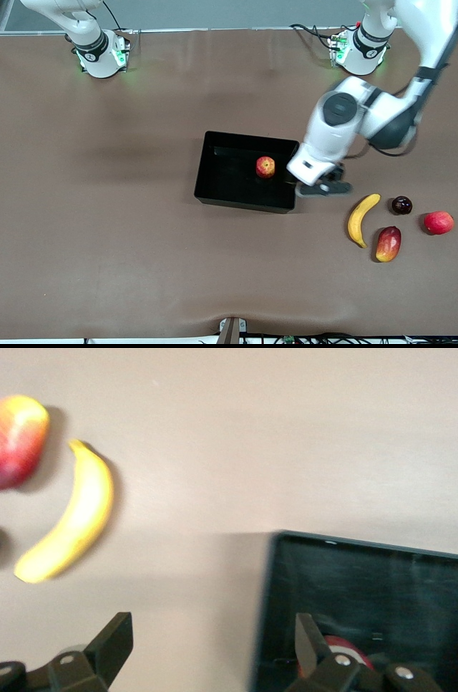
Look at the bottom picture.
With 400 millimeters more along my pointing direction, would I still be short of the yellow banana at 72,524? no
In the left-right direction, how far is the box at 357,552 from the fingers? 16.5 centimeters to the right
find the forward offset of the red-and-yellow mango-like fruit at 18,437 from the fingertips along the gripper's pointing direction 16.4 centimeters
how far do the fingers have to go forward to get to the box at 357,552 17.5 centimeters
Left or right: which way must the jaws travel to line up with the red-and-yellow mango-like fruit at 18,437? left
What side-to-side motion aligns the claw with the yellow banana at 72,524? 17.7 centimeters to the left
